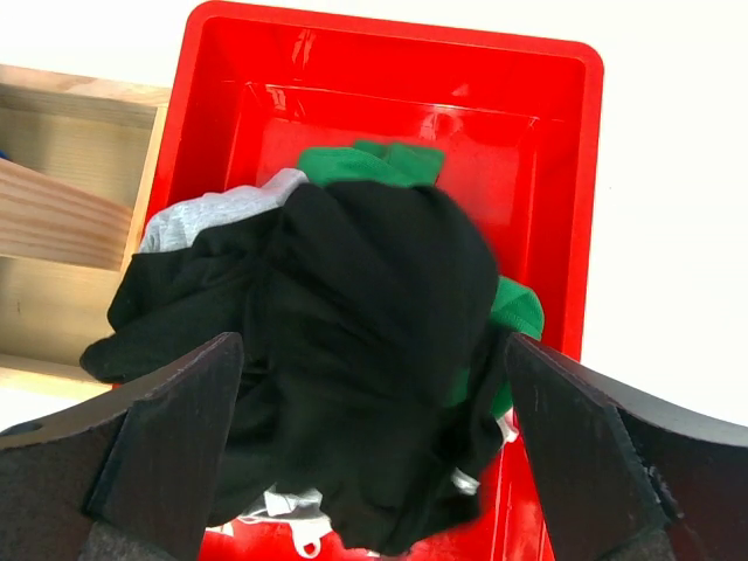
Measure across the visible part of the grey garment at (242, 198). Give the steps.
Physical size ≈ 11.0 cm
Edges: (142, 243), (301, 172)
Apparent size = √((301 - 142)² + (243 - 172)²) = 174 px
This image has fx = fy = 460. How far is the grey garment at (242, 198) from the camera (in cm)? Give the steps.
Depth = focal length · physical size / apparent size = 460 · 11.0 / 174 = 29.1 cm
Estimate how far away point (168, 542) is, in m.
0.10
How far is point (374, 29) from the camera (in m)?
0.31
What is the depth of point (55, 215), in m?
0.26
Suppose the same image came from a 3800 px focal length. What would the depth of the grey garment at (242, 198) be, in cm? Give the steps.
Depth = focal length · physical size / apparent size = 3800 · 11.0 / 174 = 240.2 cm
